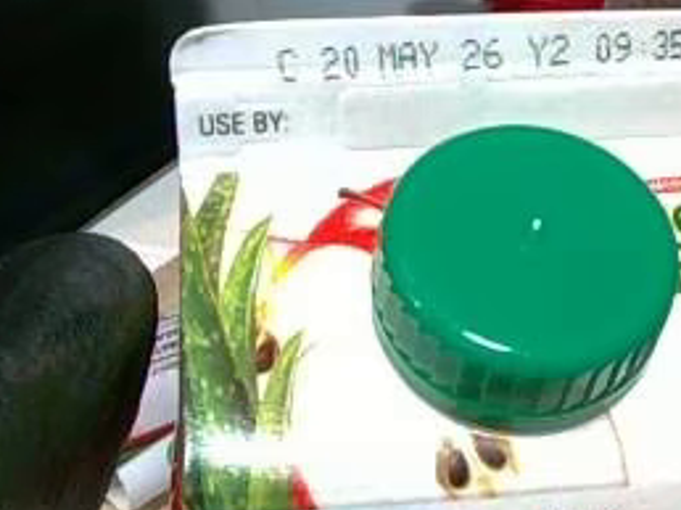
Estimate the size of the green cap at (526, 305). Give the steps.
Physical span ≈ 2.8 cm
Edges: (526, 128), (526, 432)
Span in the image = 432 - 128 = 304 px
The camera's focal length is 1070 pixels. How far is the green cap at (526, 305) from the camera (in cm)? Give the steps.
Distance from the camera = focal length · physical span / span in the image = 1070 · 2.8 / 304 = 9.9 cm
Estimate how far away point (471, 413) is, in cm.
9.4
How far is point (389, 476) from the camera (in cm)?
9.4
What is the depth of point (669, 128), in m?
0.116
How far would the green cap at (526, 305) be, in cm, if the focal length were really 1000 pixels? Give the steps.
Distance from the camera = focal length · physical span / span in the image = 1000 · 2.8 / 304 = 9.2 cm
